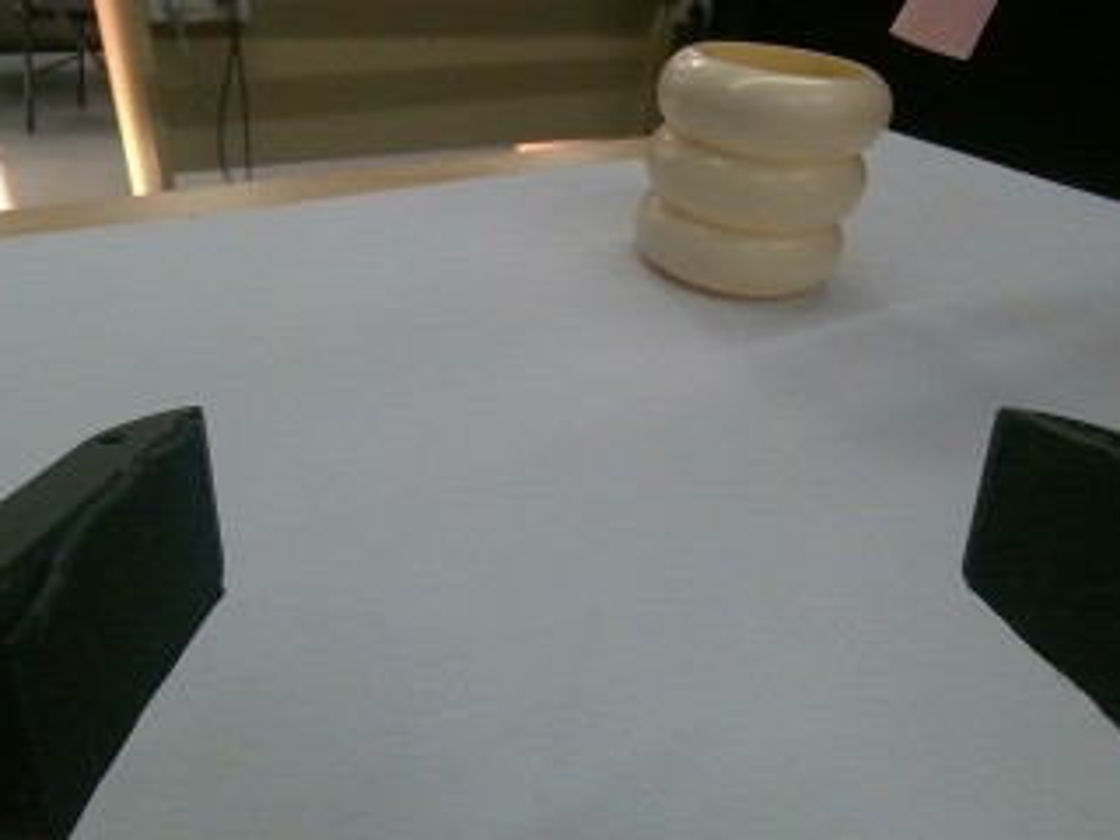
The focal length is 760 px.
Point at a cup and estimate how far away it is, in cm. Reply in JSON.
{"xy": [764, 166], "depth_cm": 32.7}
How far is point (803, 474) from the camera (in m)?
0.255
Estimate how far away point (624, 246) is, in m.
0.405
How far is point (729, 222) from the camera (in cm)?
34.1
